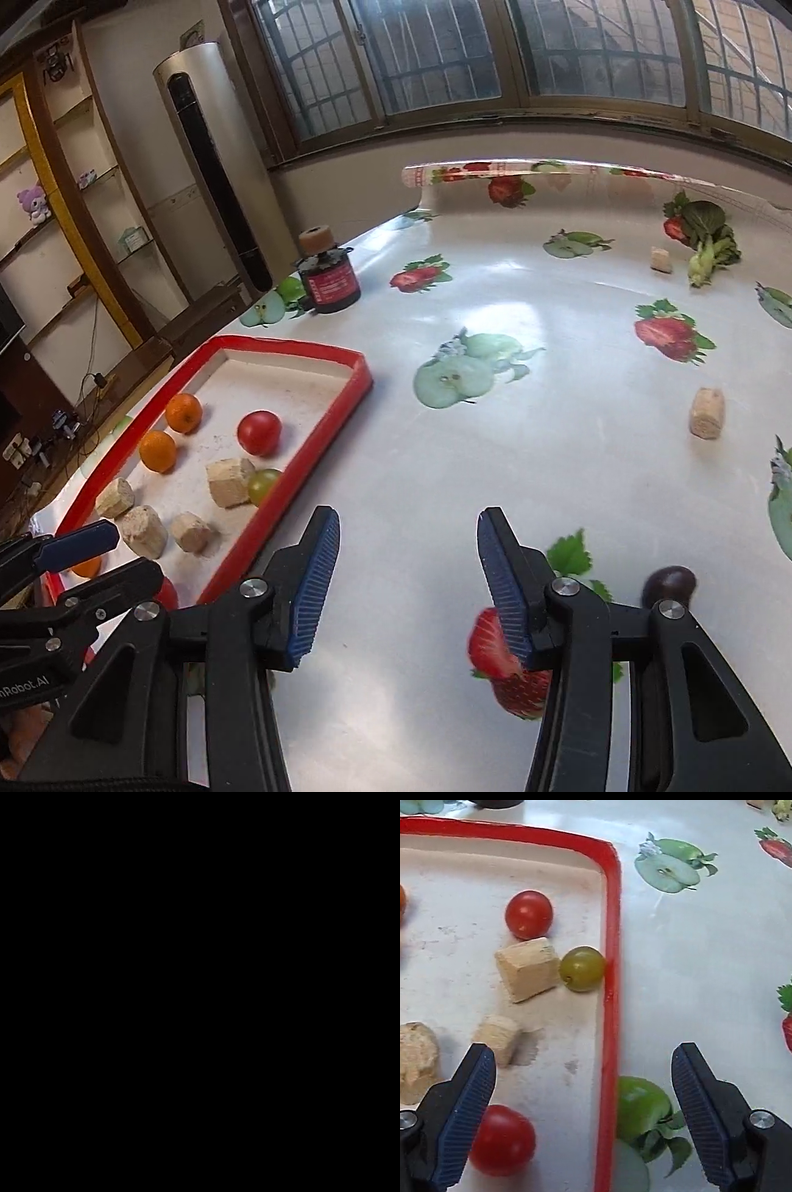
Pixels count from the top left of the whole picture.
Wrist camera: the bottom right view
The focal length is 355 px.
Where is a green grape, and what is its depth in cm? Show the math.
Location: (582, 970)
Edges: (559, 969), (605, 969)
Size in pixels = 605 − 559 = 46 px
Real size ≈ 2.7 cm
Distance = focal length × real size ÷ size in pixels = 355 × 2.7 ÷ 46 = 20.8 cm
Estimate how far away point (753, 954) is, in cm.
25.4
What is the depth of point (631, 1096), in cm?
17.7
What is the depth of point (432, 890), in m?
0.247
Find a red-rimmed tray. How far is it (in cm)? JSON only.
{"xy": [613, 949], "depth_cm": 20.7}
